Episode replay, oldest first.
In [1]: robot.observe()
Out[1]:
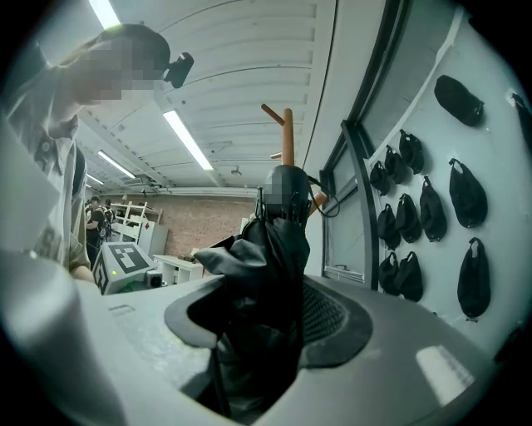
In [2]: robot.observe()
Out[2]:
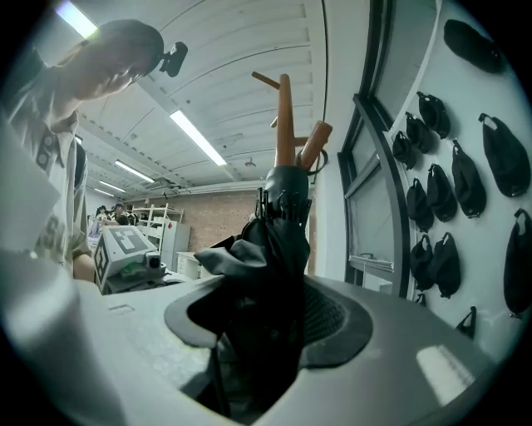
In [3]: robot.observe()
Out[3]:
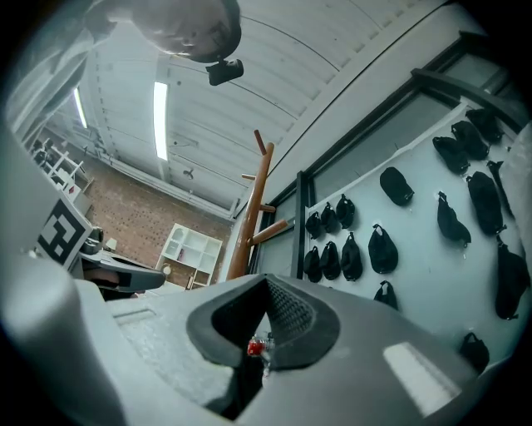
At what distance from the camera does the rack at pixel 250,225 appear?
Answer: about 0.29m
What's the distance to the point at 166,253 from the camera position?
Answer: about 1.87m
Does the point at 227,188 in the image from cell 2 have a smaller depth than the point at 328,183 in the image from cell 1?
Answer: nope
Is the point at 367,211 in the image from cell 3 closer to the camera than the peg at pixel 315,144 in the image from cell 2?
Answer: nope
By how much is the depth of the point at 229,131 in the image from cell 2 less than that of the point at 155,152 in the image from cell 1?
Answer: 0.28m
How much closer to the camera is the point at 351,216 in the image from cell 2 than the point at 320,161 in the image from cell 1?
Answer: 0.40m
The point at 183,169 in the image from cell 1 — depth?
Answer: about 2.74m
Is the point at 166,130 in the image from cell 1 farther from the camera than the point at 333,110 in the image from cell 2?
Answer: yep
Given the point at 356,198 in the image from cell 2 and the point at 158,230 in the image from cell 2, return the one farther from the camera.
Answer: the point at 158,230 in the image from cell 2
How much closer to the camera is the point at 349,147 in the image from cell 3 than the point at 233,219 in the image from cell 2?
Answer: 2.10m
